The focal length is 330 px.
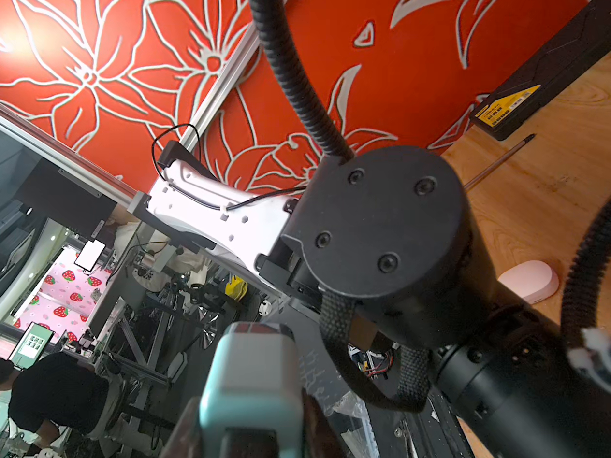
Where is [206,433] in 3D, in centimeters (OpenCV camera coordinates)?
(-2.4, 4.5, 7.4)

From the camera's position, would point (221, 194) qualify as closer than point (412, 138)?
Yes

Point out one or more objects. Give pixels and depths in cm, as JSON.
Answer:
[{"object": "adapter", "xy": [252, 379], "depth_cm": 8.0}]

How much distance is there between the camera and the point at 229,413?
7.4cm

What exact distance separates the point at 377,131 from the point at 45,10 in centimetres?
66.2

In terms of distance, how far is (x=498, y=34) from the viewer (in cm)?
65.7

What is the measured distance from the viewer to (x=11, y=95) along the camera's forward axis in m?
0.566

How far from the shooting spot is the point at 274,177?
74.0 cm

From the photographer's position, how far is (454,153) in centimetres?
68.1

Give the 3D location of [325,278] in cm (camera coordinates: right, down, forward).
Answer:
(0.7, 1.8, 12.7)

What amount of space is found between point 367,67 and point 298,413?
67.0 centimetres

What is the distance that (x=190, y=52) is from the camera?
58.4 cm

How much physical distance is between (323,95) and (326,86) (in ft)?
0.054

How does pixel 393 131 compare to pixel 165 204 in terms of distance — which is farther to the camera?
pixel 393 131

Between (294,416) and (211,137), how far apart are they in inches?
26.27

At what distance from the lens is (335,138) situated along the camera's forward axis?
14.4 centimetres

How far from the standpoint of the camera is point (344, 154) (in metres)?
0.152

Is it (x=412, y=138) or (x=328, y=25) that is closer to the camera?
(x=328, y=25)
